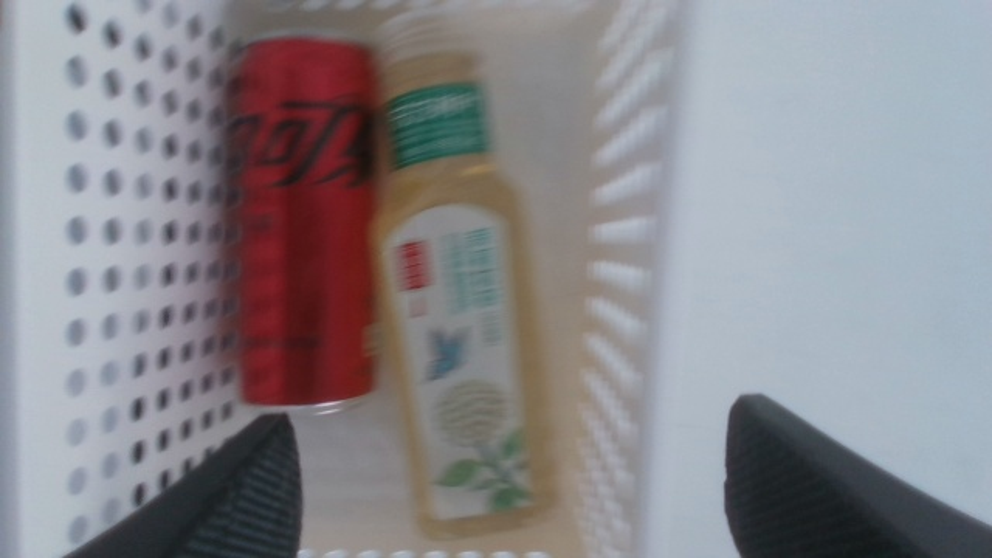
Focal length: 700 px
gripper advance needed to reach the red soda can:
13.4 cm.
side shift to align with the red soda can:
7.1 cm to the left.
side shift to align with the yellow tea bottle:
1.6 cm to the left.
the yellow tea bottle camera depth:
24.3 cm.
